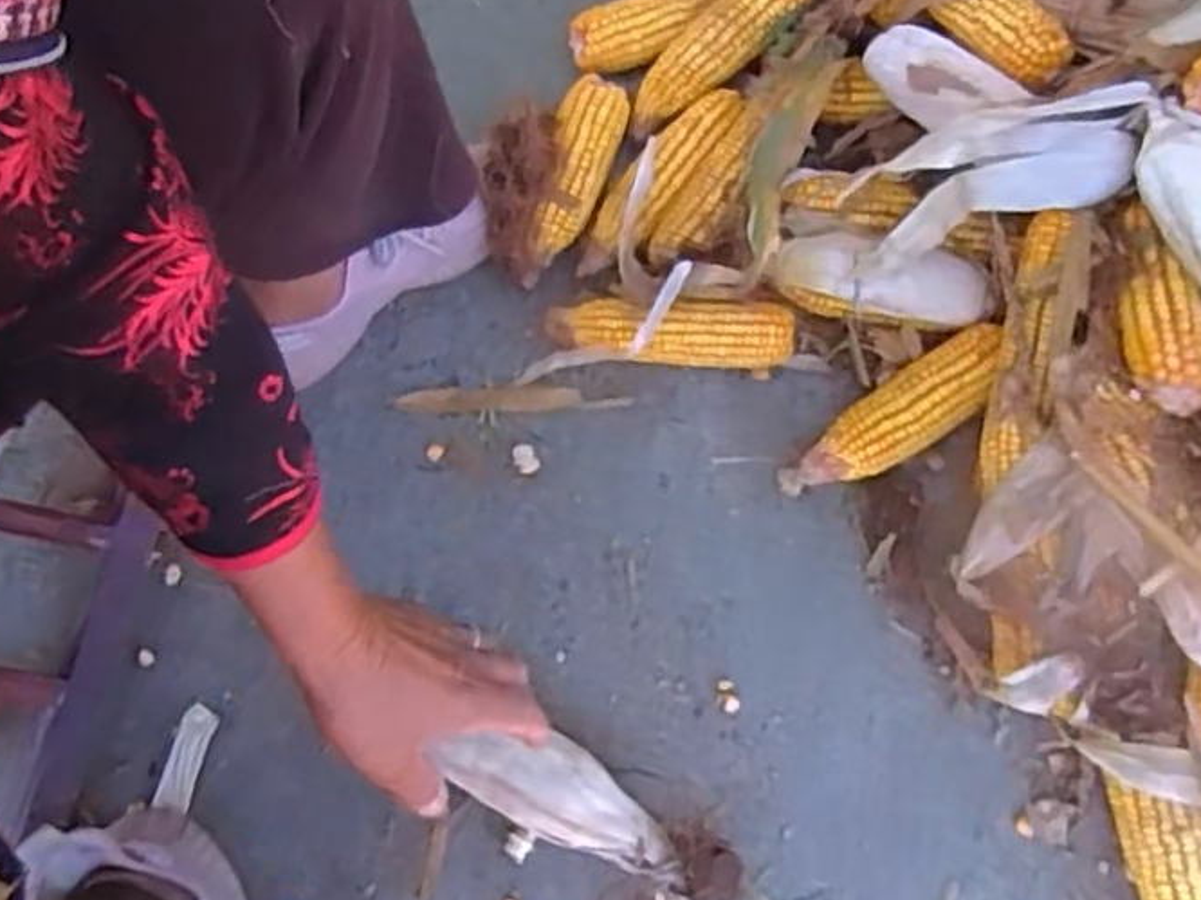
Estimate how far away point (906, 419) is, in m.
0.680
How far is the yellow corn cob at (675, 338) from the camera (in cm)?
73.1
